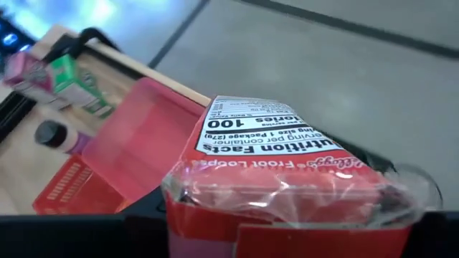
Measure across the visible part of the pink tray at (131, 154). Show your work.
Physical size ≈ 19.5 cm
Edge pixels: (109, 183), (178, 94)
Size in the image = √((178 - 109)² + (183 - 94)²) = 113 px
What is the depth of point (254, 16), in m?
1.595
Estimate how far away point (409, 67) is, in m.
1.212
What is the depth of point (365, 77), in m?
1.245
